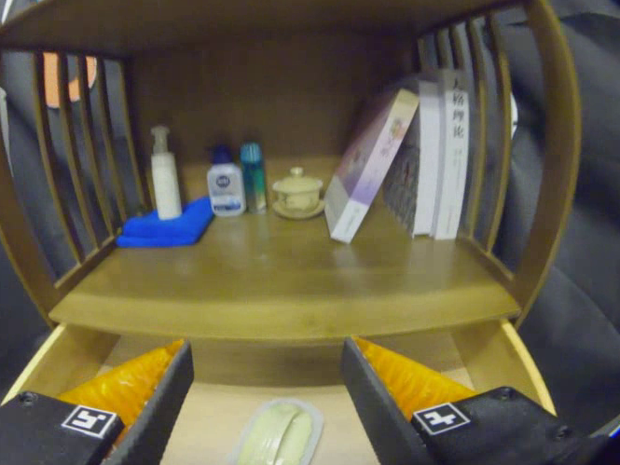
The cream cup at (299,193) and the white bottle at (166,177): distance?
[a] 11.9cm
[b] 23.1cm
b
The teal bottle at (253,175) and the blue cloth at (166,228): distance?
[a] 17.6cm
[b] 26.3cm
a
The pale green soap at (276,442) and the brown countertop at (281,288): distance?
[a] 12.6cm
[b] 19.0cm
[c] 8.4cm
b
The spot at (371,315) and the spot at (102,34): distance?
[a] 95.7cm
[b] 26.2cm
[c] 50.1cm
c
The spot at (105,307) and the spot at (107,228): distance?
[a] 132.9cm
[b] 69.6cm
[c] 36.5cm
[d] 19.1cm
d
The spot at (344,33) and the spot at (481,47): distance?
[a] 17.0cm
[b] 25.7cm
b
